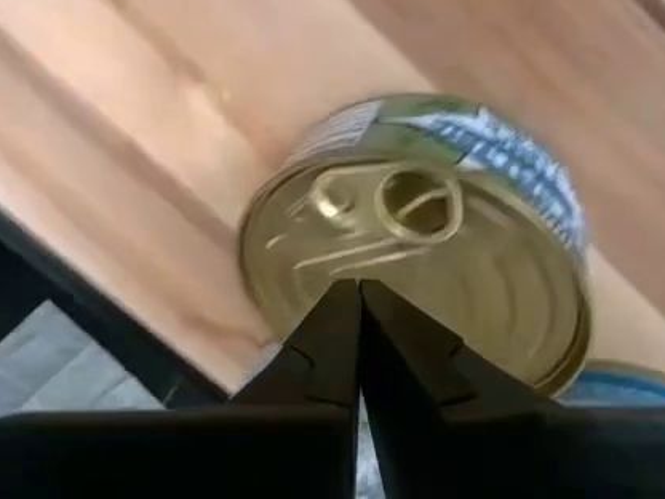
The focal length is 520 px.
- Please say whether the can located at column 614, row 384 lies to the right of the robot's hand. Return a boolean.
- True
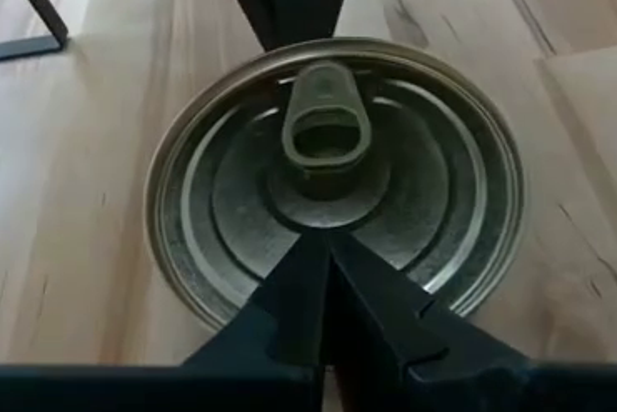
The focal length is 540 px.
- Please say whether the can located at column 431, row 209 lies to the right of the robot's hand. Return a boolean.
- True
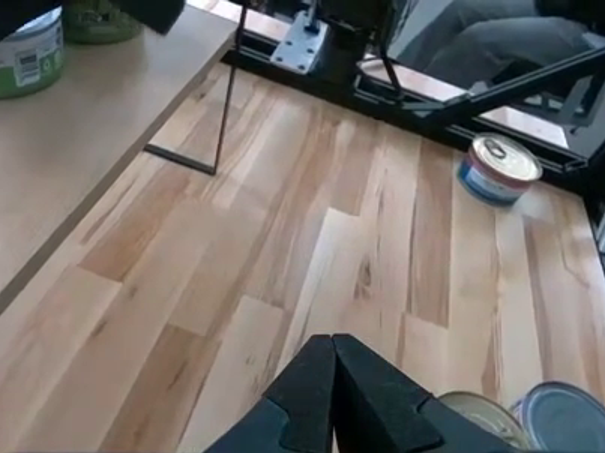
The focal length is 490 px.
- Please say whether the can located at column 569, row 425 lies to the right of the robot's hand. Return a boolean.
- True
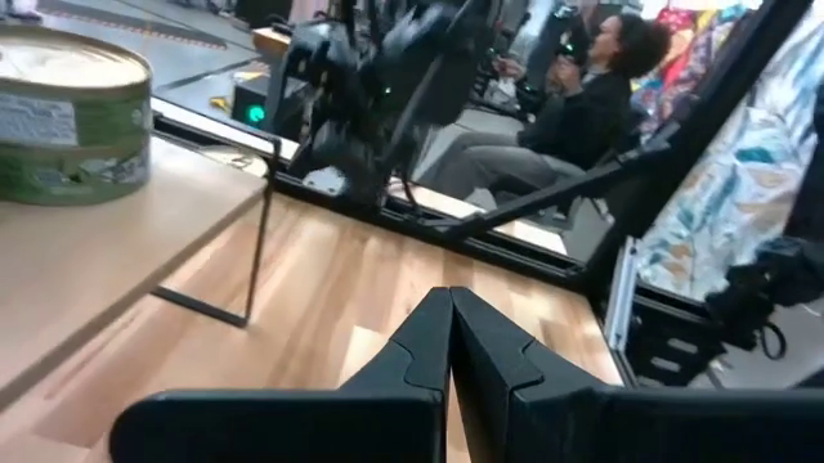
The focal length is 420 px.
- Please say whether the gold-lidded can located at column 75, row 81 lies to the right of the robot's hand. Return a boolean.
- False
